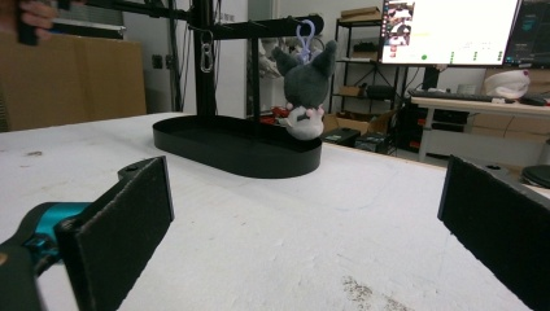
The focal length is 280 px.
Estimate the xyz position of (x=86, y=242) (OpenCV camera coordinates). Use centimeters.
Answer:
(-3.5, 1.7, 5.3)

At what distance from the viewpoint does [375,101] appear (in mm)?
3046

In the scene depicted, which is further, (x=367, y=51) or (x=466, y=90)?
(x=367, y=51)

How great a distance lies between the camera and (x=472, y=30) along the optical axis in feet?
4.569

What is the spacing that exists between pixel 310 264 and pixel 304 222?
0.056m

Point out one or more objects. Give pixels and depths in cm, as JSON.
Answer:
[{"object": "plush", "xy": [305, 83], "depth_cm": 37.7}]

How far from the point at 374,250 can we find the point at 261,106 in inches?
132.14

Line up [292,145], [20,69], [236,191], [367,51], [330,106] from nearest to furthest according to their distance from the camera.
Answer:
[236,191]
[292,145]
[20,69]
[367,51]
[330,106]

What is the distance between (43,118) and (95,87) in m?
0.351

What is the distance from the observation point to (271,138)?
1.605 feet

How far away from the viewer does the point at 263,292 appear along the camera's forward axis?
173 millimetres

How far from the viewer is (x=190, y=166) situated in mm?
374

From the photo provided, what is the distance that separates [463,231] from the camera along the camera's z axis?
0.279ft

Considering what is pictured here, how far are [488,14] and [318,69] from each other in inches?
58.55

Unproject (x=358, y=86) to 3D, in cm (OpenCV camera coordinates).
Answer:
(93.0, -76.7, 313.4)

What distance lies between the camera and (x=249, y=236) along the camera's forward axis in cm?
22.9

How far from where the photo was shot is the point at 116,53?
1905mm

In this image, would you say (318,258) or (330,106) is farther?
(330,106)
